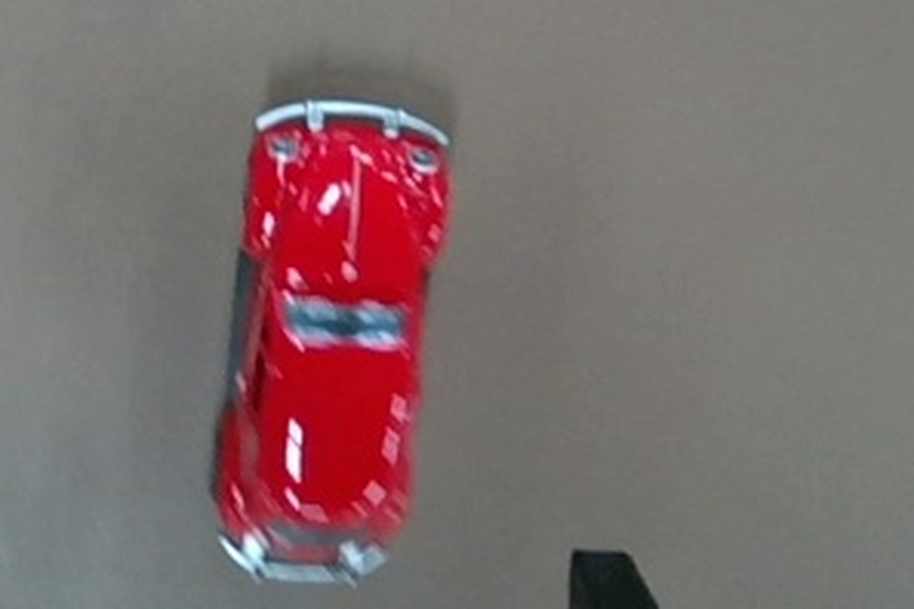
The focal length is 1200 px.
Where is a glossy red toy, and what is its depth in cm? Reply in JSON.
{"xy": [346, 176], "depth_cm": 25.6}
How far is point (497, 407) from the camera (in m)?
0.296
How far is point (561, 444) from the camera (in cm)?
30.0
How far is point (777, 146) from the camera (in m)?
0.288
